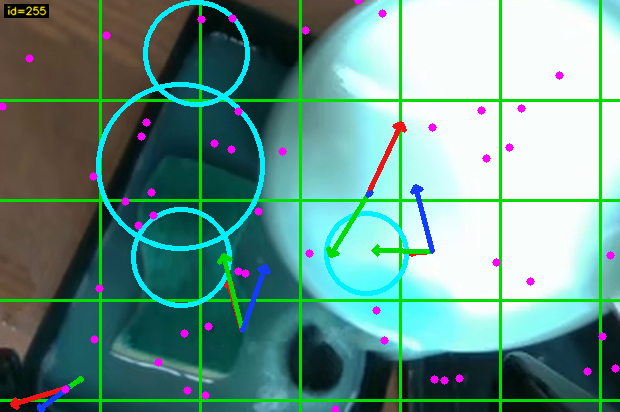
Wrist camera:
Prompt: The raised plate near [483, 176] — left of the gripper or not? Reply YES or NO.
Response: NO

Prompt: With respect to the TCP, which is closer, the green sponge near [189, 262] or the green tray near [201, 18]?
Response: the green sponge

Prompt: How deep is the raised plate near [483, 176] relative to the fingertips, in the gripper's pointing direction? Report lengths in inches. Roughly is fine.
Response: 7 in

